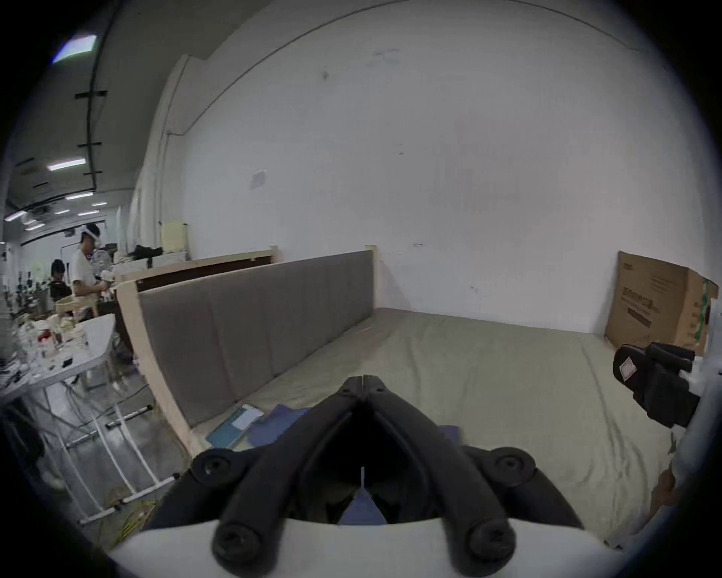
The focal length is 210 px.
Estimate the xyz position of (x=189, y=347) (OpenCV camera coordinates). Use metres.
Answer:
(-0.397, 0.132, 0.379)

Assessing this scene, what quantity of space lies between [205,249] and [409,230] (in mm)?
2593

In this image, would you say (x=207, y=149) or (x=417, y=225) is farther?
(x=207, y=149)

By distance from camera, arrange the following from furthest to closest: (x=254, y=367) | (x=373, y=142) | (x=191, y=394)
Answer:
(x=373, y=142)
(x=254, y=367)
(x=191, y=394)

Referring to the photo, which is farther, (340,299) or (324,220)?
(324,220)

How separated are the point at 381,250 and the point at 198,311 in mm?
1029

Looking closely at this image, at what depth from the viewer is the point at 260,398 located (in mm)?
524

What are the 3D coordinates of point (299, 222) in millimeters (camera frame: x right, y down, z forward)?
(-455, -500, 1486)

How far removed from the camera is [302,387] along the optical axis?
0.591 metres

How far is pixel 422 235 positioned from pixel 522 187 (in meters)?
0.631

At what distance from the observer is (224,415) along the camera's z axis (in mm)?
432

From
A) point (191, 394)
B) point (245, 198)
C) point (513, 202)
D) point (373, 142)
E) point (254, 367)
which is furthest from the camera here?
point (245, 198)

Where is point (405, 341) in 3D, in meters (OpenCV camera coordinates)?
(0.187, 0.219, 0.874)

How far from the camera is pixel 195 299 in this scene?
39.6cm

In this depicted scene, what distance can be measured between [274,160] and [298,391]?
1.734 meters

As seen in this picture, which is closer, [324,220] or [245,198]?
[324,220]

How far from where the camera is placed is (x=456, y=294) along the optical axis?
1.115 meters

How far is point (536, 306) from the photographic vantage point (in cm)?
90.9

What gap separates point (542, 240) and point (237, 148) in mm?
2677

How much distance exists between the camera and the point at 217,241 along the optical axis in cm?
210.0

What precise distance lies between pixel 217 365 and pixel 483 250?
1.219 m

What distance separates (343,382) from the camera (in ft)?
2.038

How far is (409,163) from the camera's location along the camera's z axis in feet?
3.473
